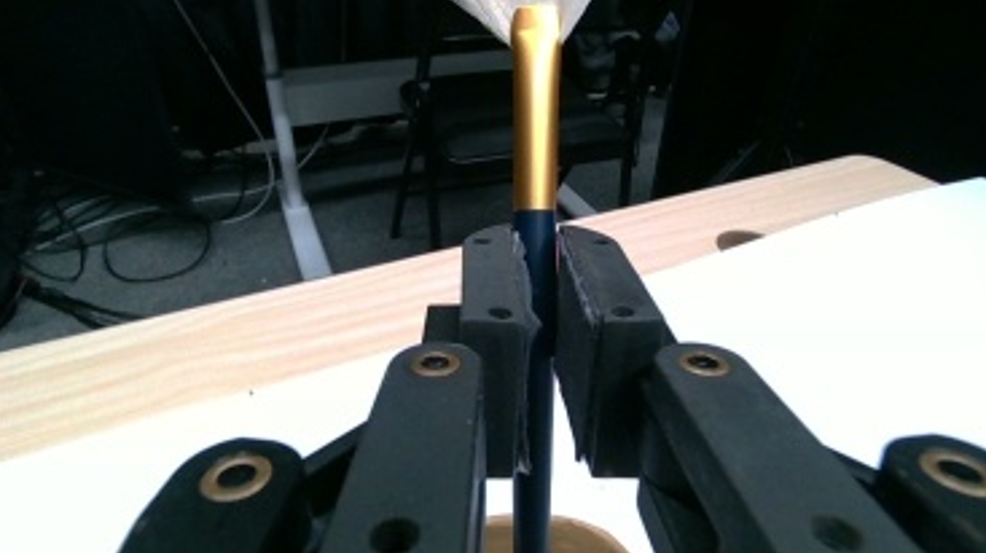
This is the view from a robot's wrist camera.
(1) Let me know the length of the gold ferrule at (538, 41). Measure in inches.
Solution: Approx. 1.3in.
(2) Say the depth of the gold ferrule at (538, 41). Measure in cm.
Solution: Approx. 9.6cm.
